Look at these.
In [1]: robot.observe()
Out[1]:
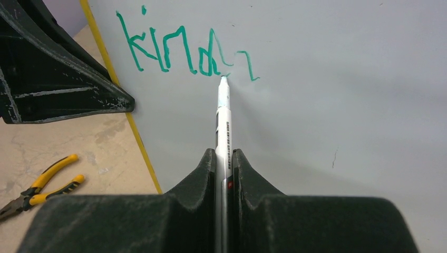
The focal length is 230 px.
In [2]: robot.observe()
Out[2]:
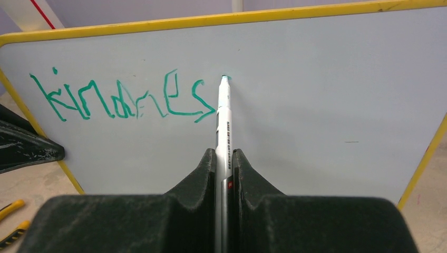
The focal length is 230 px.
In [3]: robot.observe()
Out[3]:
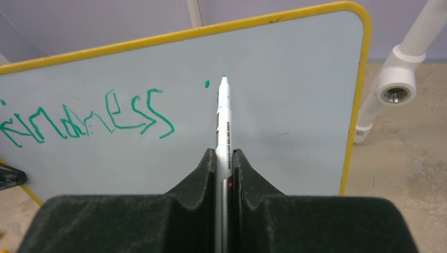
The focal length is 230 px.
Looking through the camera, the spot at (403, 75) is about 261 mm away.
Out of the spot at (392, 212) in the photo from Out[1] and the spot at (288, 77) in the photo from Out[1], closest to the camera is the spot at (392, 212) in the photo from Out[1].
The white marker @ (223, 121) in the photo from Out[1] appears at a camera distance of 145 mm.
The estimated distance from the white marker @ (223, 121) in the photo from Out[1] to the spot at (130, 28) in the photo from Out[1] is 95 mm.
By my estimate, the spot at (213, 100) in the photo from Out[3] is 195 mm from the camera.
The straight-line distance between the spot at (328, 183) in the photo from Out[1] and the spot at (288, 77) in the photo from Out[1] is 120 mm.
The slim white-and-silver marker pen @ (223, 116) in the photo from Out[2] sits 146 mm from the camera.
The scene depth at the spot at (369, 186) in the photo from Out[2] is 221 mm.
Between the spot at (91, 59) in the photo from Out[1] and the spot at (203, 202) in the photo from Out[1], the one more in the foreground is the spot at (203, 202) in the photo from Out[1].
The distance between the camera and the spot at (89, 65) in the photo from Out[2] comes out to 168 mm.
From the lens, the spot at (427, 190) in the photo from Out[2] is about 338 mm away.
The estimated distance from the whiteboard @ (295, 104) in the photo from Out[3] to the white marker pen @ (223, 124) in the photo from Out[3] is 85 mm.
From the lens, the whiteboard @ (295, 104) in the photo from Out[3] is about 200 mm away.
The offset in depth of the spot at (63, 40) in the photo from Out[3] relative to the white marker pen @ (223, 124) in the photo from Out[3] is 517 mm.
